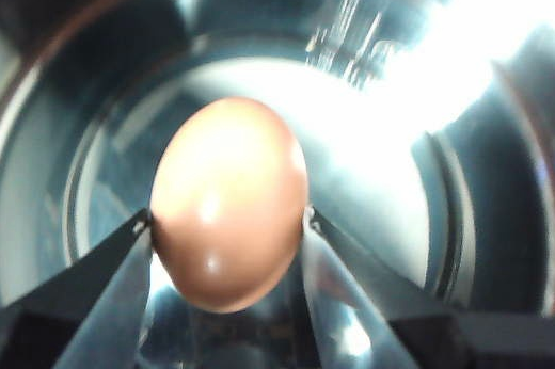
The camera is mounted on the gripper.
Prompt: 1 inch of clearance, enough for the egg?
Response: No.

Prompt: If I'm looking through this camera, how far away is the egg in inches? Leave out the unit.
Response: 4.5

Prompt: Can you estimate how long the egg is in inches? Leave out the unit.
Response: 2.2

